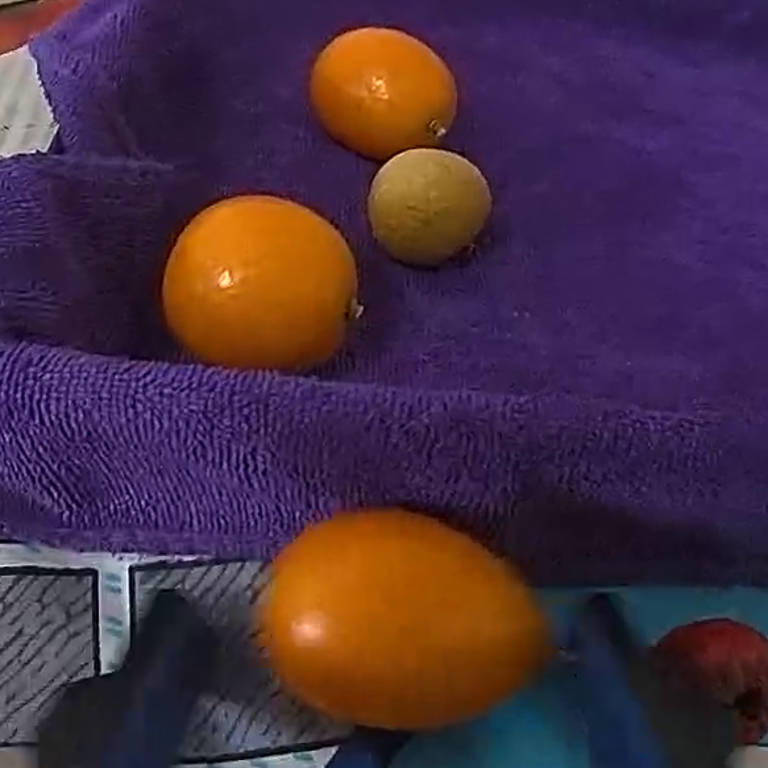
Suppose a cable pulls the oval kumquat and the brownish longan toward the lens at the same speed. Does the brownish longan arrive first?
No
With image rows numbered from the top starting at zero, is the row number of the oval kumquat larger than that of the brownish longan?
Yes
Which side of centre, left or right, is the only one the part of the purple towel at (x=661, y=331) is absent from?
Left
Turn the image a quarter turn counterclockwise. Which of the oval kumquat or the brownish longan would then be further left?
The brownish longan
